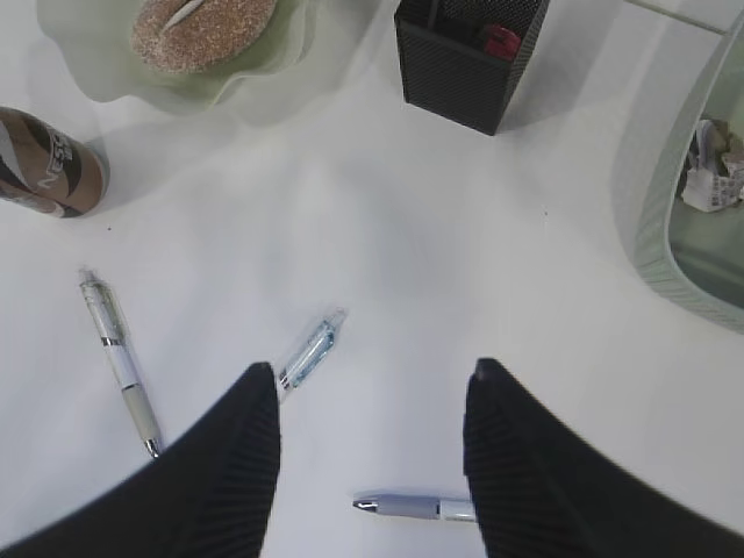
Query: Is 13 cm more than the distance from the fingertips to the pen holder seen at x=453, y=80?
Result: Nope
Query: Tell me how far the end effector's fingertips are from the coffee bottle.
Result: 34.3 cm.
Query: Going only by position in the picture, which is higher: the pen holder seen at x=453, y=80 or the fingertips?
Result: The pen holder seen at x=453, y=80 is higher in the picture.
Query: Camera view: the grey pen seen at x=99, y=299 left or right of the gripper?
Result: The grey pen seen at x=99, y=299? left.
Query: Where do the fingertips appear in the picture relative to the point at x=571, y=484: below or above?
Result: The fingertips appear above the point at x=571, y=484 in the picture.
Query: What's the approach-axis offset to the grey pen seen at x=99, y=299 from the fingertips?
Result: The grey pen seen at x=99, y=299: 27.2 cm.
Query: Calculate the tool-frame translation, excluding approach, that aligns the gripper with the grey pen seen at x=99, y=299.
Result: It's 19.1 cm left and 12.7 cm down in the gripper's frame.
